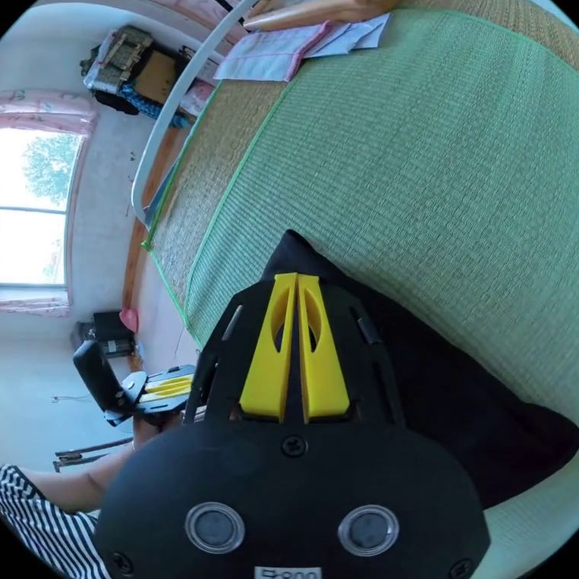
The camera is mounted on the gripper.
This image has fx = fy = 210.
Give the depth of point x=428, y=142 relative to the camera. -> Approximately 8.7 in
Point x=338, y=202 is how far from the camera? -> Approximately 12.4 in
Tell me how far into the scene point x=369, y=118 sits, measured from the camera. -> Approximately 10.6 in
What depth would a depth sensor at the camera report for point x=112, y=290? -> Approximately 133.3 in
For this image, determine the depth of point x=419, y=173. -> Approximately 9.4 in
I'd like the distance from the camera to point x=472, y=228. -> Approximately 8.0 in
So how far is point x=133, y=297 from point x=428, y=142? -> Approximately 183.4 in
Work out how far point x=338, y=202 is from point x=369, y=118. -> Approximately 6.3 in
